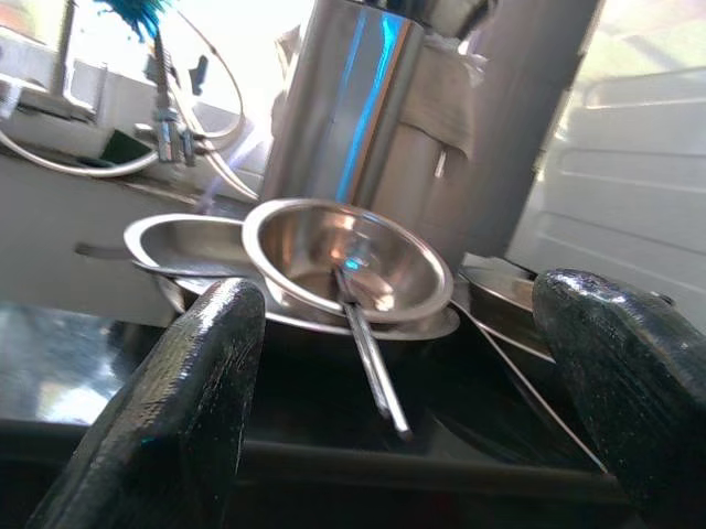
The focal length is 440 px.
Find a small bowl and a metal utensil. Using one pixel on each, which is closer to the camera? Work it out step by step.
Small bowl: pixel (295, 237), depth ≈ 28.3 cm
Metal utensil: pixel (373, 364), depth ≈ 14.9 cm
Depths: 14.9 < 28.3
Closer: metal utensil
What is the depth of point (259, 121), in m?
0.617
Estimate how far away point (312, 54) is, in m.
0.399
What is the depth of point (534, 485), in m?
0.195
